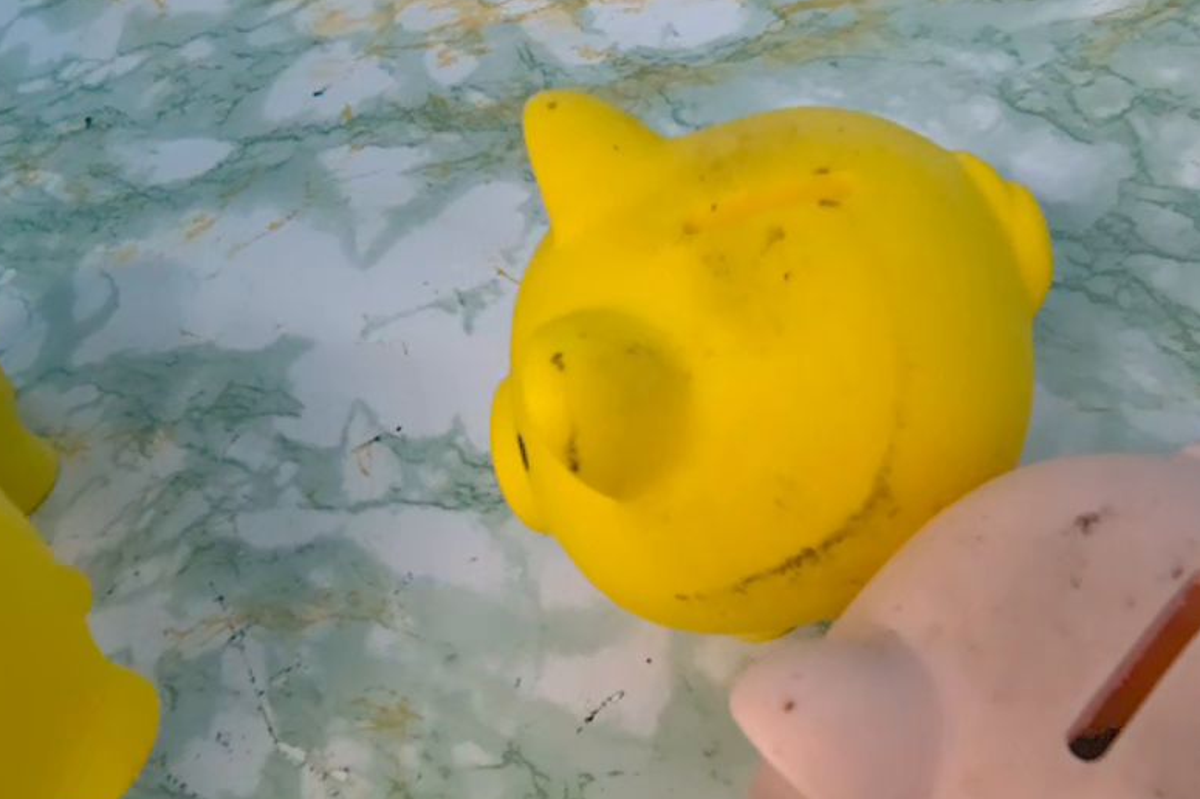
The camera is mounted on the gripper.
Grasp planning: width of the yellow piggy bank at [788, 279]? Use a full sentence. The yellow piggy bank at [788, 279] measures 99mm across.
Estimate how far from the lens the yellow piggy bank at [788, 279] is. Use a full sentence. From where the picture was taken, the yellow piggy bank at [788, 279] is about 185mm away.
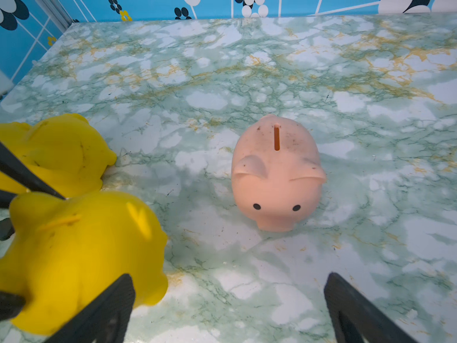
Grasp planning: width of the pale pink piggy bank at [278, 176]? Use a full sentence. The pale pink piggy bank at [278, 176] measures 97mm across.
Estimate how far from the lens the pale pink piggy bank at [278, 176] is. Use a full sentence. From where the picture was taken, the pale pink piggy bank at [278, 176] is about 176mm away.
